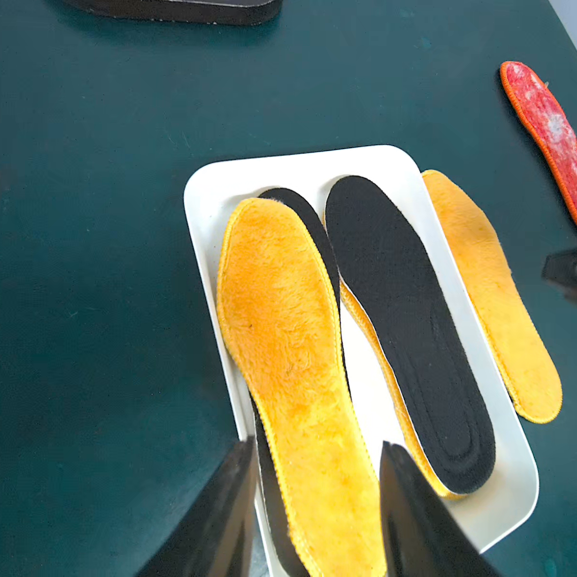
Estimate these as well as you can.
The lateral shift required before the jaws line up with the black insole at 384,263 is 0.05 meters right.
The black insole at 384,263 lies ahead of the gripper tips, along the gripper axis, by 0.17 meters.
